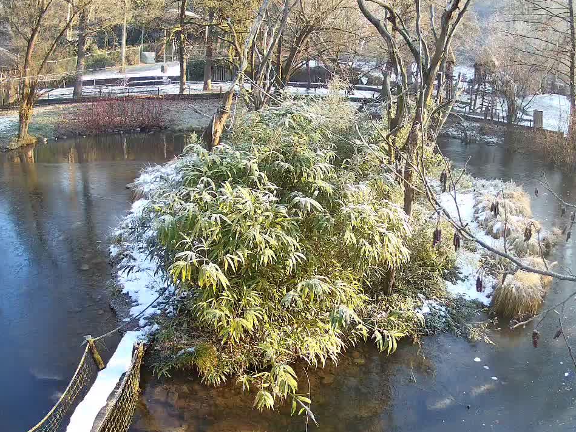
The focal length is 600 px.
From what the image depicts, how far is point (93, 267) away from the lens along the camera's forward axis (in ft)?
33.2

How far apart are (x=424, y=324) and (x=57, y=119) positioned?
57.0 ft

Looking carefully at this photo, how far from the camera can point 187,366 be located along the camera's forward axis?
712 cm

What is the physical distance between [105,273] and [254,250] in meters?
4.63

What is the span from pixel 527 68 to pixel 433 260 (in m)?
14.4

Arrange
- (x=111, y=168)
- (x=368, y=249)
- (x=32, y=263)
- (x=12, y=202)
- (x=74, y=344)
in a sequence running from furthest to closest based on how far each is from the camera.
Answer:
(x=111, y=168) → (x=12, y=202) → (x=32, y=263) → (x=74, y=344) → (x=368, y=249)

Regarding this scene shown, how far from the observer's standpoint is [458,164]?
55.6 ft

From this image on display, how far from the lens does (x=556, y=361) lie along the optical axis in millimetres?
7359

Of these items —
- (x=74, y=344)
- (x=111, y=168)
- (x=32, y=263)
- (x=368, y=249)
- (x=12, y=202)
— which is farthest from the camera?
(x=111, y=168)

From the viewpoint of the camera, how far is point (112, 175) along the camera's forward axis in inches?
630

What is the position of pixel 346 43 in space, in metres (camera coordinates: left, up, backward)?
(-1.86, 5.43, -18.69)

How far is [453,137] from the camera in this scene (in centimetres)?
2098

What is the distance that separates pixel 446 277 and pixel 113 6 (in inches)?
758

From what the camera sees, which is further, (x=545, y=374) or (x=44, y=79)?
(x=44, y=79)

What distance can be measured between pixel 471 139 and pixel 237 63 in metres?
8.44

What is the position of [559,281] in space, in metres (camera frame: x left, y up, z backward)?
(-4.35, -1.05, -9.33)

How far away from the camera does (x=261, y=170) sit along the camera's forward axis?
6921mm

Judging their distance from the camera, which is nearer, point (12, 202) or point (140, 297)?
point (140, 297)

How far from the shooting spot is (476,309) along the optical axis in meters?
8.58

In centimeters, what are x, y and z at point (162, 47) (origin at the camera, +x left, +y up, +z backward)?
(639, 859, -3081)

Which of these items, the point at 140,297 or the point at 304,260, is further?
the point at 140,297

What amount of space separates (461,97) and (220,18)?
9937 mm

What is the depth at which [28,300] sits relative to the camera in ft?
29.6
